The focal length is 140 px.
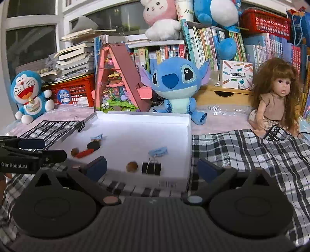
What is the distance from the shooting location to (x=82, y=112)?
526mm

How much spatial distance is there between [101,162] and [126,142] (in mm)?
230

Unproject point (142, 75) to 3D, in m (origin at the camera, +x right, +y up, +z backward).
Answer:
(-0.037, 0.162, -0.464)

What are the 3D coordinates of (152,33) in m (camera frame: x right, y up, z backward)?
(-0.003, 0.341, -0.472)

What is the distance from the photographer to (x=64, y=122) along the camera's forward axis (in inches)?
17.71

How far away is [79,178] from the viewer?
0.071 metres

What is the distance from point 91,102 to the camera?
56.2 cm

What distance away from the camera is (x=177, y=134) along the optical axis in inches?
13.95

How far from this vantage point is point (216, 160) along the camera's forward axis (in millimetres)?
252

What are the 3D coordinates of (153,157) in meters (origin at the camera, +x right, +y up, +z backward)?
(0.001, -0.068, -0.285)

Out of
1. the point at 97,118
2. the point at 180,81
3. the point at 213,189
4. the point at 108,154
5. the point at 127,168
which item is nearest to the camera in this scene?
the point at 213,189

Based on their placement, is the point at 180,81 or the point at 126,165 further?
the point at 180,81

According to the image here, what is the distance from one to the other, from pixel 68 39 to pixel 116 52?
1.045 feet

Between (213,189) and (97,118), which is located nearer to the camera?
(213,189)

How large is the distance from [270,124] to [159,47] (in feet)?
1.499

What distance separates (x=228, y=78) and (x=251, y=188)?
46.3 cm

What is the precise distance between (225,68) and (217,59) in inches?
2.69

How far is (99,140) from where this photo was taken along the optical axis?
344mm

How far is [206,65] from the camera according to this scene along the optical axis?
39.5 centimetres

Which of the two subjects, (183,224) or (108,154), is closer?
(183,224)

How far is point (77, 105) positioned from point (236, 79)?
0.644 metres

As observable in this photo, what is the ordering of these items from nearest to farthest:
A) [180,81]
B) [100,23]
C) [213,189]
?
[213,189], [180,81], [100,23]

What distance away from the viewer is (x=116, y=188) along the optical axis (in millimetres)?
219
